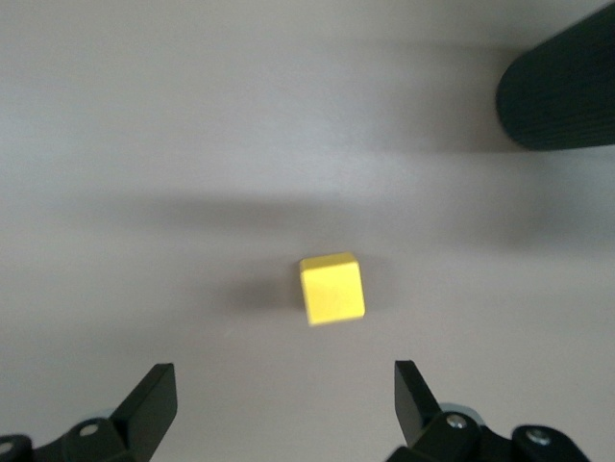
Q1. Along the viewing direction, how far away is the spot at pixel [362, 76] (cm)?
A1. 34.5 cm

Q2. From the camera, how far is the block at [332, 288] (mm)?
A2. 324 mm

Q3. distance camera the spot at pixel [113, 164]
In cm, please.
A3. 34.9 cm

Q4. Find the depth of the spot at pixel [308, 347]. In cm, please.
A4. 38.2 cm

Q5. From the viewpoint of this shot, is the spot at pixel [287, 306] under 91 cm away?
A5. Yes

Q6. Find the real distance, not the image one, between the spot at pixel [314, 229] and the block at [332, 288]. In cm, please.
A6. 6.7 cm

